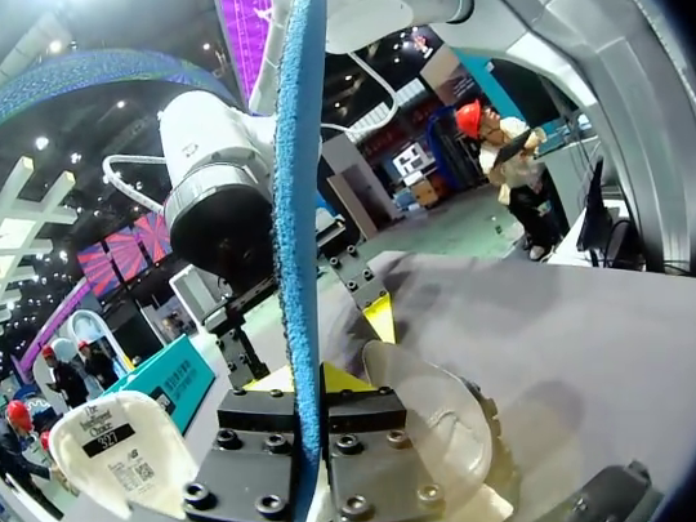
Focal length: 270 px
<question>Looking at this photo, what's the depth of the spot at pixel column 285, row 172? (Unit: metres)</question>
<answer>Approximately 0.061 m.</answer>
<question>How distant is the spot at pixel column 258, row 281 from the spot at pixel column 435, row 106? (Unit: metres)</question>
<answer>My estimate is 6.582 m.</answer>
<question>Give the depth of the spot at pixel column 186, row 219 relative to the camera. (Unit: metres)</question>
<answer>Its depth is about 0.133 m.</answer>
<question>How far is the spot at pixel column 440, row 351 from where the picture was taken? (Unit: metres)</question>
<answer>Somewhere near 0.268 m.</answer>
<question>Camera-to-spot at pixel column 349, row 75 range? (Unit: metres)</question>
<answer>6.159 m or so.</answer>
